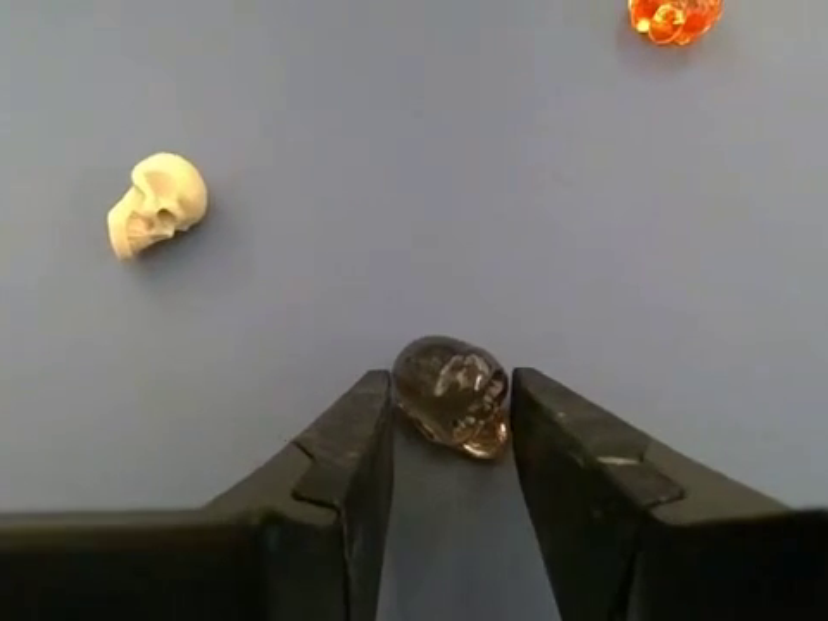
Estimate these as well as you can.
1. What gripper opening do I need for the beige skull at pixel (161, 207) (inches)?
I'd estimate 0.8 inches.
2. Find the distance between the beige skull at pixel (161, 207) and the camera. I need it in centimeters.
About 11.7 centimeters.
